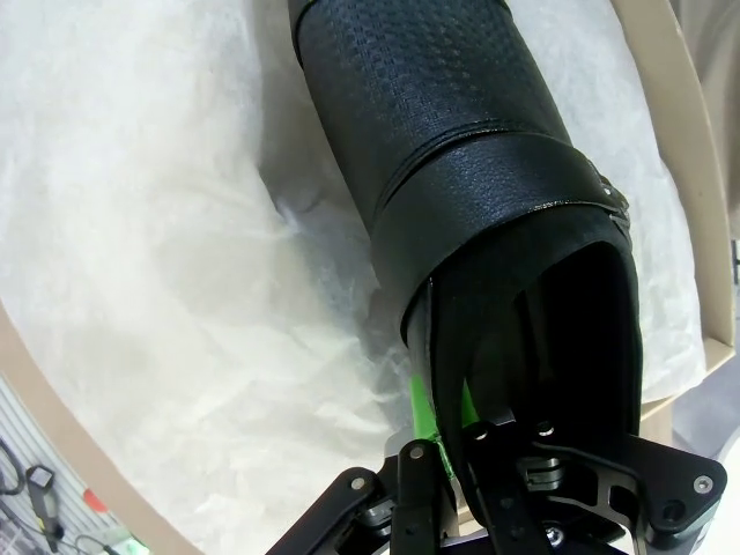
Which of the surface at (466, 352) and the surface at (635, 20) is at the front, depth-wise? The surface at (466, 352) is closer.
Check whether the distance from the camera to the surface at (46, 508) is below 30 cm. no
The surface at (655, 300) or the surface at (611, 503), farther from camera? The surface at (655, 300) is deeper.
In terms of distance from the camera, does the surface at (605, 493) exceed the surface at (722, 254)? no
